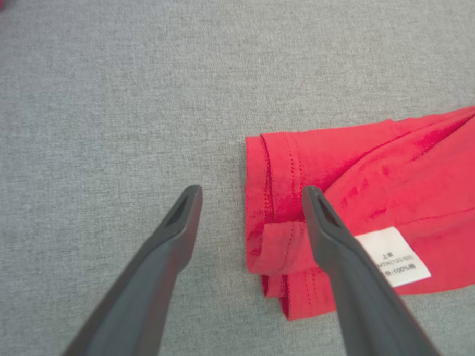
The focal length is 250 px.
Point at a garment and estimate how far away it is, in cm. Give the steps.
Position in the image: (461, 175)
Edges: (403, 120), (434, 291)
Size in the image = sqrt((434 - 403)**2 + (291 - 120)**2) = 174 px
Actual size ~ 11.6 cm
Distance = focal length * actual size / size in the image = 250 * 11.6 / 174 = 16.7 cm
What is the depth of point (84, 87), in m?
0.16
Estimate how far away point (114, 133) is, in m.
0.16
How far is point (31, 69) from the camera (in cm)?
16.1
